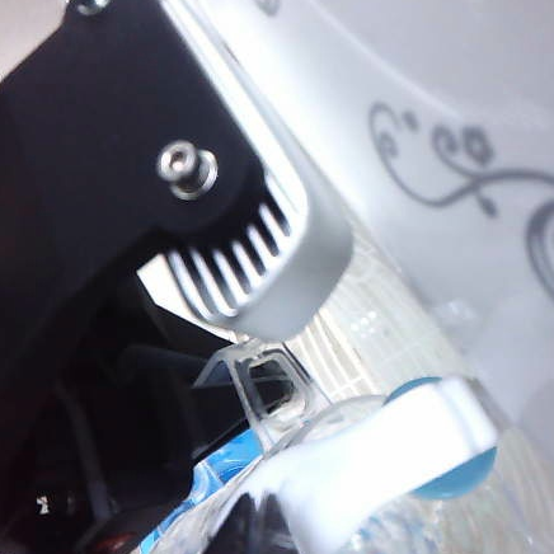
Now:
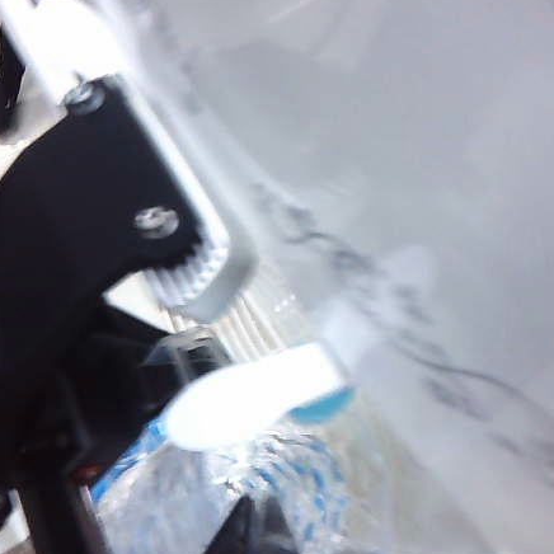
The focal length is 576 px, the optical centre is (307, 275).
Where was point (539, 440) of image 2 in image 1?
out of view
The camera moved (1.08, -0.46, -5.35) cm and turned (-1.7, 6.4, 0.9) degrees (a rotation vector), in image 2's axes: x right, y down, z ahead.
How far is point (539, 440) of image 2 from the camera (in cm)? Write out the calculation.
Same point in image 1: out of view, so can't triangulate
Depth by eye ≈ 8.5 cm
